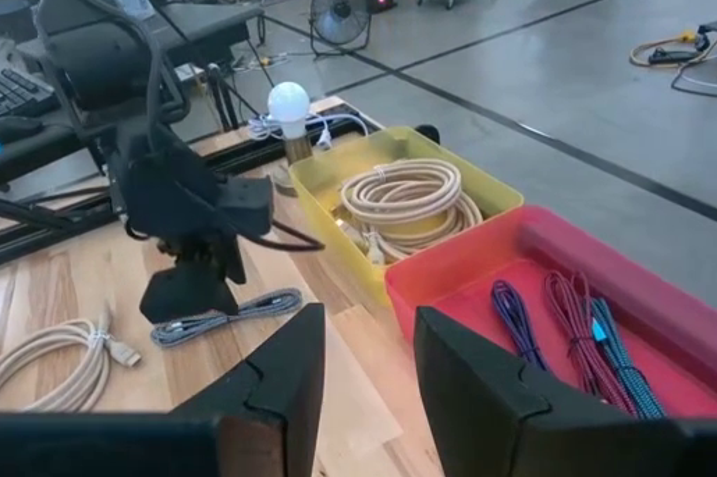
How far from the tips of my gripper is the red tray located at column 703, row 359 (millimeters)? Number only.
371
